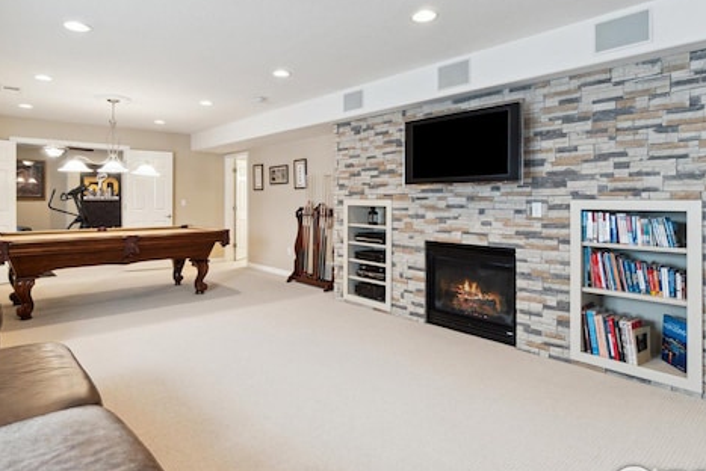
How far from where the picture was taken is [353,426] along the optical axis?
7.67 ft

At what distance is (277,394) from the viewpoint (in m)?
2.66

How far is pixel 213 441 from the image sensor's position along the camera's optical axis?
7.00ft

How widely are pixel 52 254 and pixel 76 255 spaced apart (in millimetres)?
219

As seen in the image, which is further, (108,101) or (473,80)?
(108,101)

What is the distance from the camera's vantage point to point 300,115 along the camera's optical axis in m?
5.29

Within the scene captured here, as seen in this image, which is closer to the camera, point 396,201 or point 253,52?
point 253,52

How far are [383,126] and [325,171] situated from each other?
1660 millimetres

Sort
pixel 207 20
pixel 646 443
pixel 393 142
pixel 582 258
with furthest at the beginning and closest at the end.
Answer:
pixel 393 142, pixel 582 258, pixel 207 20, pixel 646 443

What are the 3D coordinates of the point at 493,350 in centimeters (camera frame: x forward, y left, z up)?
(364, -110, -91)

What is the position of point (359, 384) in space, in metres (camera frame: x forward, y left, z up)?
(2.85, -0.02, -0.94)

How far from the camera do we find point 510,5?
275 cm

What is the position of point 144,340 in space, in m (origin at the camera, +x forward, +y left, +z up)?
(3.53, 1.77, -0.88)

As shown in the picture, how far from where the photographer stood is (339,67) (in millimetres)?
3884

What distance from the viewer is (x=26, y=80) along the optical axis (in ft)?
12.9

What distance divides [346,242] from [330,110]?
5.08ft

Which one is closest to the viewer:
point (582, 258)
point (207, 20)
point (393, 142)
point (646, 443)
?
point (646, 443)

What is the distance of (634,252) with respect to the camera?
3336 millimetres

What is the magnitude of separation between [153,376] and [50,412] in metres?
1.44

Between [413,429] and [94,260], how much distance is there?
371cm

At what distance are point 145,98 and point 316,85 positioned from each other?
2146mm

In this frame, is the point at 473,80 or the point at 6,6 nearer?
the point at 6,6

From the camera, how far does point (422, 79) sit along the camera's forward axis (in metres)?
4.00
